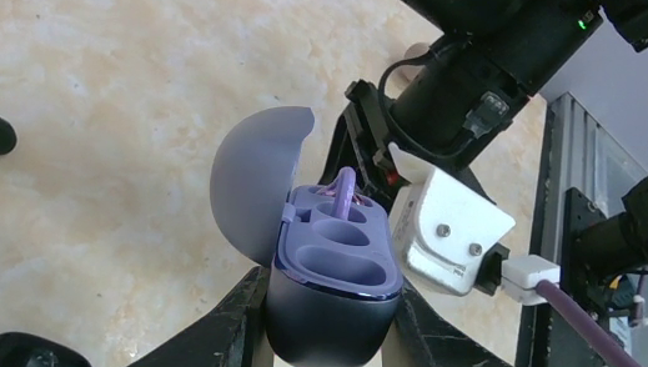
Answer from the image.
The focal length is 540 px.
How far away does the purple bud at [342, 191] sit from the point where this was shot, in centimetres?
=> From the viewpoint of this photo, the purple bud at [342, 191] is 13.5 centimetres away.
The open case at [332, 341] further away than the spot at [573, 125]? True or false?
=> false
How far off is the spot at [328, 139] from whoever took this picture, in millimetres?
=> The distance between the lens and the spot at [328, 139] is 466 millimetres.
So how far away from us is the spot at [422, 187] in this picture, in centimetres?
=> The camera is separated from the spot at [422, 187] by 23.9 centimetres.
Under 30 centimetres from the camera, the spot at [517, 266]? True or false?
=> true
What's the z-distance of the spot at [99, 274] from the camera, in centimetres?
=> From where the picture was taken, the spot at [99, 274] is about 30.0 centimetres away.
